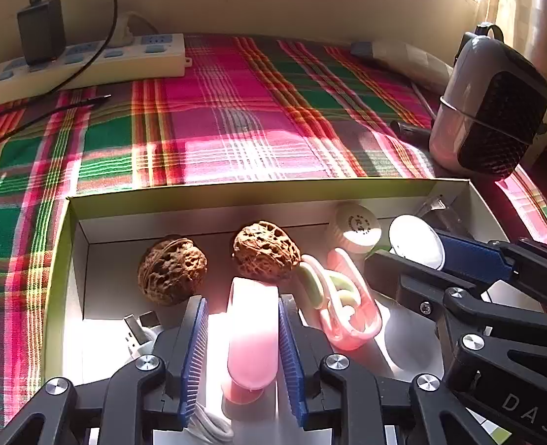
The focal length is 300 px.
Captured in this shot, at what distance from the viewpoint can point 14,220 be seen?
0.425 ft

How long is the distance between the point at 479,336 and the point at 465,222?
0.477ft

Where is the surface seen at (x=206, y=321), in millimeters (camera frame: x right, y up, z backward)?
(-26, -40, -116)

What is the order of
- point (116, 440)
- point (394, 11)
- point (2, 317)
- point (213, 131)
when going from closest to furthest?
point (116, 440) → point (2, 317) → point (213, 131) → point (394, 11)

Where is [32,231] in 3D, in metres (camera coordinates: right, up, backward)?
(-0.132, -0.005, -0.129)

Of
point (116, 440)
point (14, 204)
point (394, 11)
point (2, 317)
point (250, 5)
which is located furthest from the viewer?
point (394, 11)

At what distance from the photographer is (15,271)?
0.370 ft

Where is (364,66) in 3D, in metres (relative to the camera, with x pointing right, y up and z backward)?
(0.137, 0.224, -0.387)

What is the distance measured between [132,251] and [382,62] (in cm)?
41.8

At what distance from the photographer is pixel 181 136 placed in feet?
0.653

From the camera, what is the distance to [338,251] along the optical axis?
0.143 meters

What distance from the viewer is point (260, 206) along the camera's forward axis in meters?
0.144

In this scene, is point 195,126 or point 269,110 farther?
point 269,110

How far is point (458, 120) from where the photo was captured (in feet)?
0.683

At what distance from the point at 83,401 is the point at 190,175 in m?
0.141

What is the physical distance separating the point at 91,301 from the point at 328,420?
109mm

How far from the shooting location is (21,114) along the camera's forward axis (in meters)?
0.193

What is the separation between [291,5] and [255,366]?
17.70 inches

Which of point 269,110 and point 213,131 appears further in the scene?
point 269,110

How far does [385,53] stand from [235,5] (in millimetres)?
222

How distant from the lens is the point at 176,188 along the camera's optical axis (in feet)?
0.401

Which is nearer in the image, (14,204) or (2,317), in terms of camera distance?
(2,317)

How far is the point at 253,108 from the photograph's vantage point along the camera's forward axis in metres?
0.242
